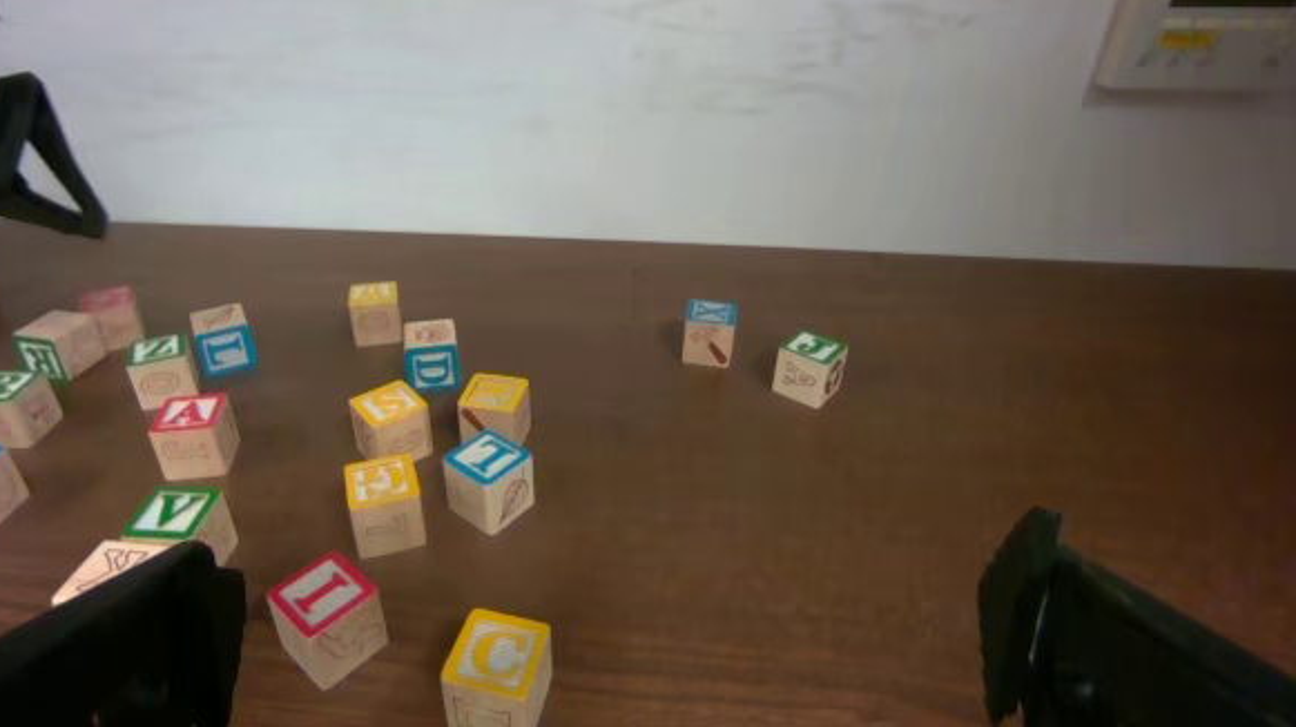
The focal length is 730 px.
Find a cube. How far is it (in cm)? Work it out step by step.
Position in the image: (326, 607)
Edges: (299, 571), (360, 663)
Size in the image = √((360 - 299)² + (663 - 571)²) = 110 px
Real size ≈ 4.2 cm
Distance from the camera = focal length × real size / size in the image = 730 × 4.2 / 110 = 27.9 cm
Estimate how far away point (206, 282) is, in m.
0.554
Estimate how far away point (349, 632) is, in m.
0.262
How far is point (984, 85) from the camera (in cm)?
53.7
